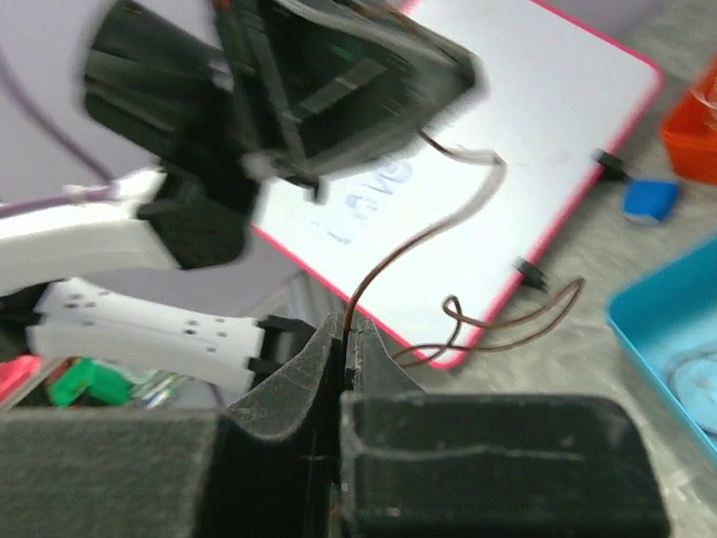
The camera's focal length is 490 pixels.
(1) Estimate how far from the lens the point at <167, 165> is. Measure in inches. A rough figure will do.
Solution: 11 in from the camera.
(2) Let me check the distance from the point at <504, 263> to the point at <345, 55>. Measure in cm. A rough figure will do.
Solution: About 38 cm.
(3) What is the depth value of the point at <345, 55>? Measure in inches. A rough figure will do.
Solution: Looks like 7 in.
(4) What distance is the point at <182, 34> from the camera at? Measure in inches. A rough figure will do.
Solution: 10 in or so.
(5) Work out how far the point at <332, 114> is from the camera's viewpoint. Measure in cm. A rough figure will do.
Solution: It's 19 cm away.
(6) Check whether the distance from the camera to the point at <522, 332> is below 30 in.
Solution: yep
